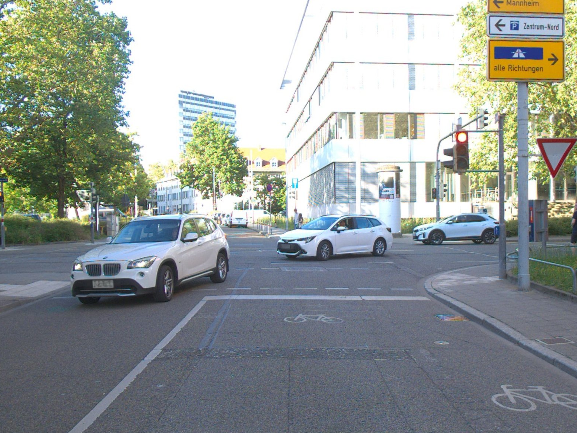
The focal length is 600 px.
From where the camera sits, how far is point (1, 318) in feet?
33.1

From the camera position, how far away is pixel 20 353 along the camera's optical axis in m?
7.32

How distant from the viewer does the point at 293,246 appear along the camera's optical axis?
19607 mm

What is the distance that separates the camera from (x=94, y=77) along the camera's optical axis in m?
33.1

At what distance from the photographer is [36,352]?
733 cm

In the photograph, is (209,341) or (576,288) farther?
(576,288)

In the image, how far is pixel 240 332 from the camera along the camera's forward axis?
26.1 ft

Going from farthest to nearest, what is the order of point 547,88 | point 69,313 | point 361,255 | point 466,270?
point 547,88, point 361,255, point 466,270, point 69,313

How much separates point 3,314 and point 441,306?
7.68 m

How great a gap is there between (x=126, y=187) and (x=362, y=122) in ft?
74.2

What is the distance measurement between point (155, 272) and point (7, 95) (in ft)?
98.1

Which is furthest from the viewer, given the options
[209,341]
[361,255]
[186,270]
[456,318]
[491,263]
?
[361,255]

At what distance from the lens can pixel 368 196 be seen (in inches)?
1858

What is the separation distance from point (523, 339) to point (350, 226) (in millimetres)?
13227

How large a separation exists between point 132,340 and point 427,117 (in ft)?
141

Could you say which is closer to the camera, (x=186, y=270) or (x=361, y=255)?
(x=186, y=270)

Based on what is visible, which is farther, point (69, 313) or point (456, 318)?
point (69, 313)

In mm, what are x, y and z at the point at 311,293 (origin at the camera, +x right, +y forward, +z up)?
(464, 11776, -1453)

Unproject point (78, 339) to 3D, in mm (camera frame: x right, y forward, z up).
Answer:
(-2771, 8044, -1542)

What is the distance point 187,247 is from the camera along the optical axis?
39.4 ft

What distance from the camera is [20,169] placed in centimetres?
4302

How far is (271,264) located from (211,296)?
262 inches

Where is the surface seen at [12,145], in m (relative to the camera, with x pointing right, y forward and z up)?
(-14.06, 31.30, 3.45)
